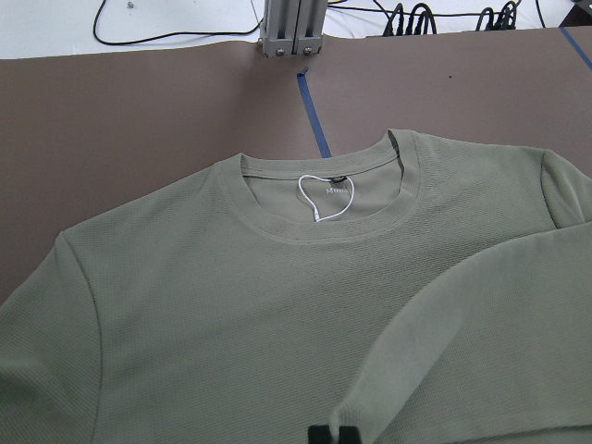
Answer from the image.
larger camera distance the surface at [311, 320] or the surface at [199, 91]	The surface at [199, 91].
depth order the surface at [349, 147] vs the surface at [559, 32] - farther	The surface at [559, 32].
estimated depth of the surface at [505, 279]	15.1 inches.
the surface at [35, 129] distance from lens	16.0 inches.
the surface at [124, 204] range from camera	14.7 inches.
